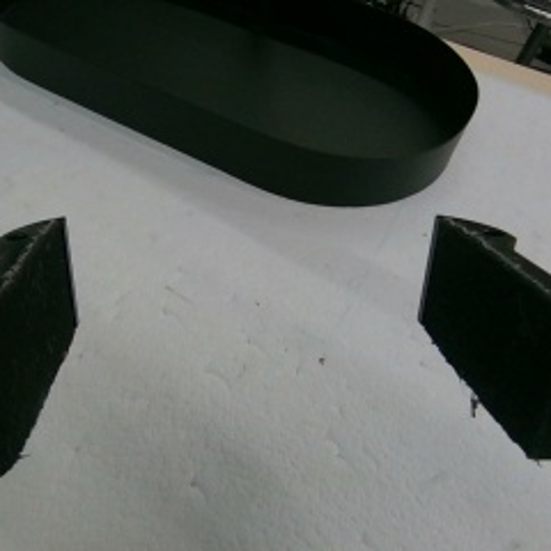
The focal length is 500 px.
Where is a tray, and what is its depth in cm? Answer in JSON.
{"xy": [311, 95], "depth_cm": 28.6}
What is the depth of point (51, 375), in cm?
10.0
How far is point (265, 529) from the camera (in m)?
0.144
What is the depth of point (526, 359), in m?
0.082
